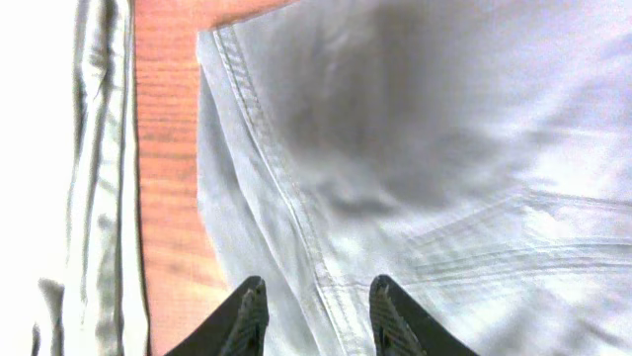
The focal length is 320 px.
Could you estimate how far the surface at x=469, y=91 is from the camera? 17.7 cm.
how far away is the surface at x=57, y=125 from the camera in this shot 17.0 cm.
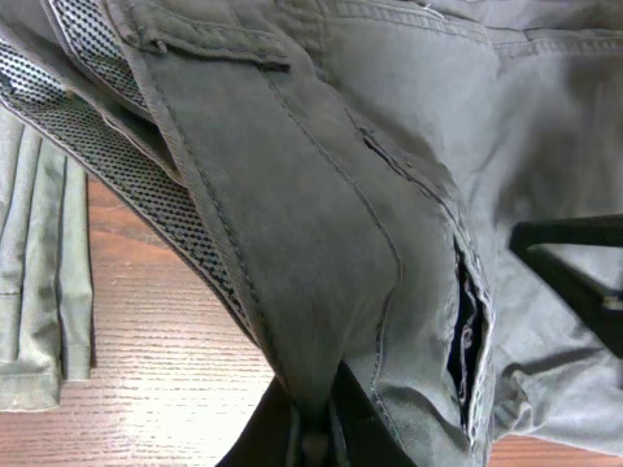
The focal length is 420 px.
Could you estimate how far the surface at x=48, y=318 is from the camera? 22.0 cm.
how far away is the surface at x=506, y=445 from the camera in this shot 28.2 cm.
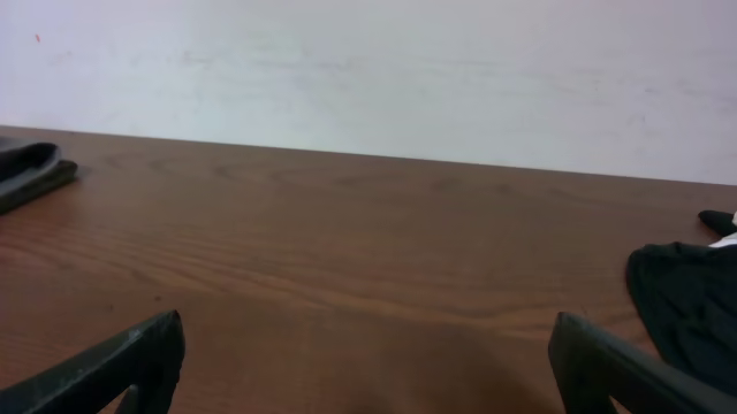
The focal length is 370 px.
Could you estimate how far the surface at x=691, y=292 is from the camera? 33.2 cm.
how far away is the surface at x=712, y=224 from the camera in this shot 43.8 cm.
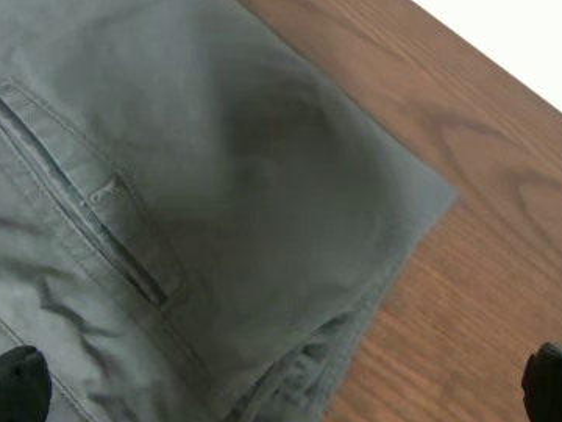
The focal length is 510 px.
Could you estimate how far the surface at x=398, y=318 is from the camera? 34.8 cm.
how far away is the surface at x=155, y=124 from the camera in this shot 26.9 cm.
